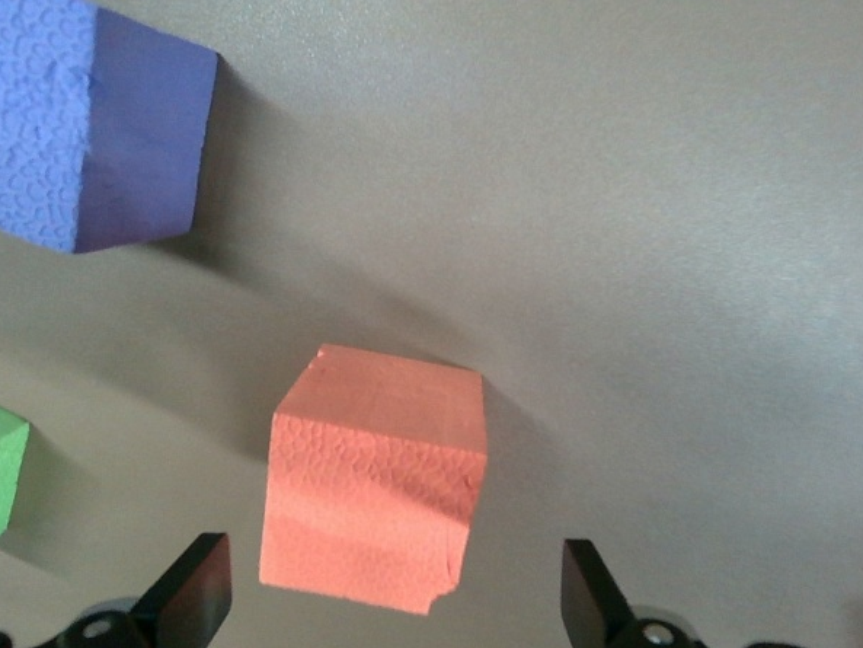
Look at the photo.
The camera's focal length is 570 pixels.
Aiming the end effector at the laid orange block requires, in the camera image, a move up.
